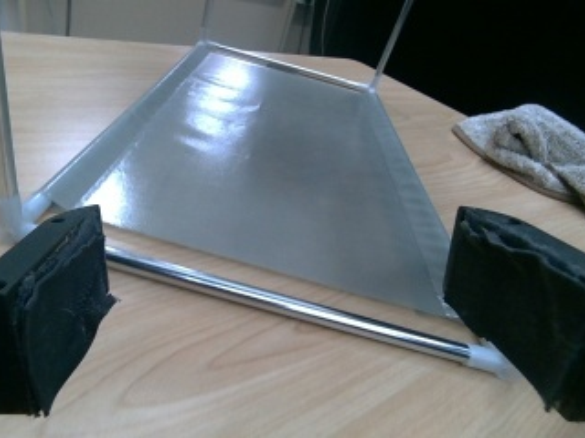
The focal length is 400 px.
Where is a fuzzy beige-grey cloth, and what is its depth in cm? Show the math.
Position in the image: (543, 150)
Edges: (514, 177), (555, 115)
Span in pixels = √((555 − 514)² + (177 − 115)²) = 74 px
Physical span ≈ 8.0 cm
Depth = focal length × physical span / span in pixels = 400 × 8.0 / 74 = 43.2 cm
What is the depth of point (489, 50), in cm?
105.6
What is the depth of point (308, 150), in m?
0.376
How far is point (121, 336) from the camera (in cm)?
17.5
